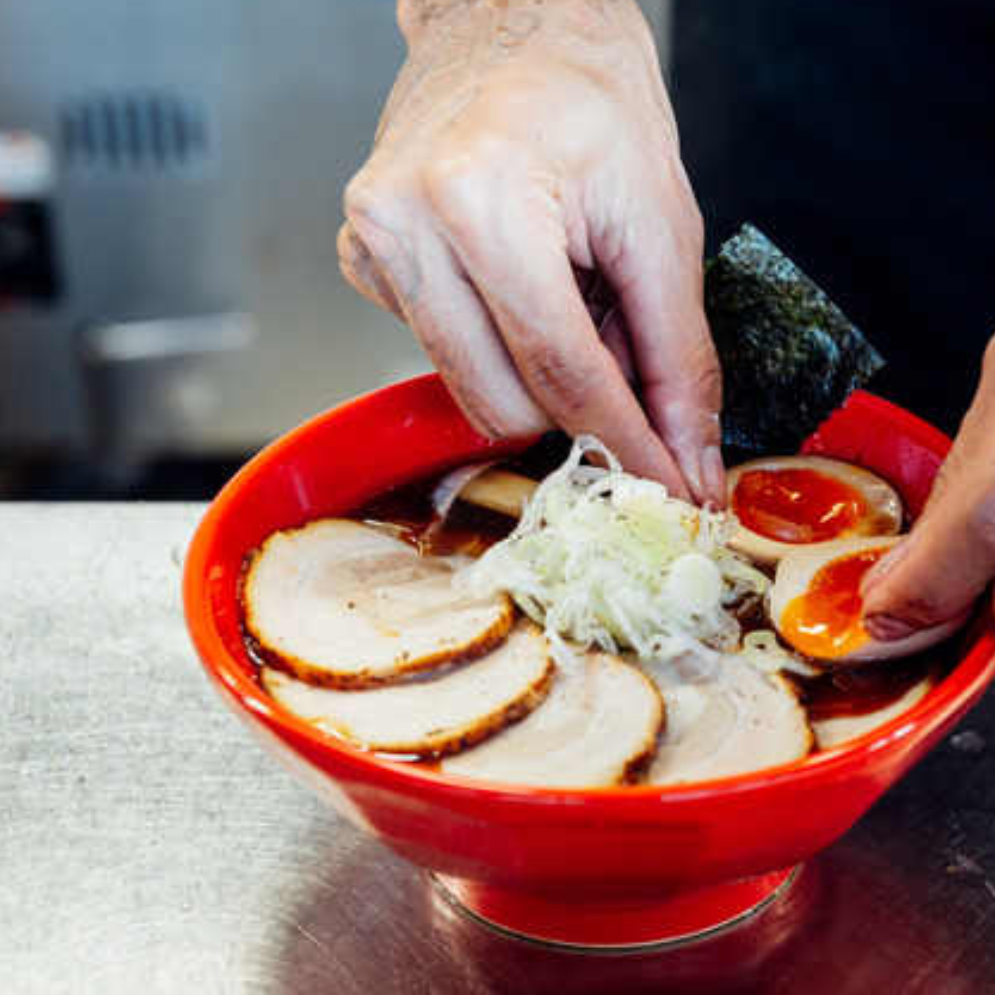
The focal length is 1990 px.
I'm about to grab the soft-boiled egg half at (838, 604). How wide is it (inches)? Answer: 1.4in
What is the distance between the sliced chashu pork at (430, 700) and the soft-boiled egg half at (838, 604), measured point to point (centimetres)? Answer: 11.7cm
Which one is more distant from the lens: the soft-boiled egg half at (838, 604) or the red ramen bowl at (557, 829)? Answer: the soft-boiled egg half
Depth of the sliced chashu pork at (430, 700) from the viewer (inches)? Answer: 19.3in
